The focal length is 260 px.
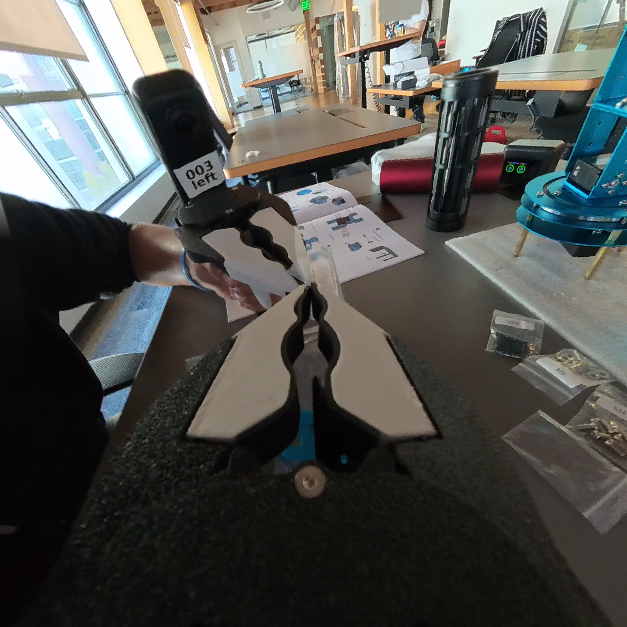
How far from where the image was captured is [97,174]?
2668mm

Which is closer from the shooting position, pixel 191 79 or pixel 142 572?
pixel 142 572

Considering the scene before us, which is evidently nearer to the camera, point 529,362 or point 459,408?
point 459,408

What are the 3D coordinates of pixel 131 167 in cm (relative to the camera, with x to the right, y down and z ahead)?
(-229.9, -183.8, 331.6)

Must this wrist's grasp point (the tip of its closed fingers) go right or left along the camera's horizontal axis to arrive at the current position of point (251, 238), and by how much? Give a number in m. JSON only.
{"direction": "left", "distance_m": 0.049}

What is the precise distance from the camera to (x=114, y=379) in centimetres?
46.9

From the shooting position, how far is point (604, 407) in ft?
0.621

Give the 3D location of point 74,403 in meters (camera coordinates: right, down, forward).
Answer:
(-0.266, 0.100, 0.293)

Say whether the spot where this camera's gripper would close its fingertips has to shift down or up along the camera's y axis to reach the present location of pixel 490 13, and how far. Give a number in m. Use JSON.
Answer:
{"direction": "up", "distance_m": 4.972}

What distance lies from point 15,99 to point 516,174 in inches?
126.34

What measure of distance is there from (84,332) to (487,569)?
2.299 meters

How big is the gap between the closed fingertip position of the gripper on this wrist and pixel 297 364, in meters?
0.137

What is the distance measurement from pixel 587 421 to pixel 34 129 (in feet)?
11.236

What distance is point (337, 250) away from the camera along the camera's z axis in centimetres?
42.0

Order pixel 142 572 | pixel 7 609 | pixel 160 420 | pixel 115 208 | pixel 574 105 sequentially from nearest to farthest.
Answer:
1. pixel 142 572
2. pixel 160 420
3. pixel 7 609
4. pixel 574 105
5. pixel 115 208

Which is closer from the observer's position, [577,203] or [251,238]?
[251,238]

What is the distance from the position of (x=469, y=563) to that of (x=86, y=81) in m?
4.532

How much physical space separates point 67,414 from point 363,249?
418 millimetres

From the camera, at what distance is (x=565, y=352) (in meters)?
0.225

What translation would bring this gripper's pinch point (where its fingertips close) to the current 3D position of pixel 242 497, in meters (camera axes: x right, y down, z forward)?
(-0.012, 0.049, -0.103)

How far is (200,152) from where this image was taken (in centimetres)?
21.1

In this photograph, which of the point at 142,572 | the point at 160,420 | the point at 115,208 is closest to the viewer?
the point at 142,572

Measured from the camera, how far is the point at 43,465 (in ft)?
0.794

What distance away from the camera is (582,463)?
6.68 inches

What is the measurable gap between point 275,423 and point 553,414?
23.0 centimetres

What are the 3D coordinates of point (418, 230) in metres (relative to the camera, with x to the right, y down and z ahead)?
(0.166, -0.132, 0.418)

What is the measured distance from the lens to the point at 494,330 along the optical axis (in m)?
0.253
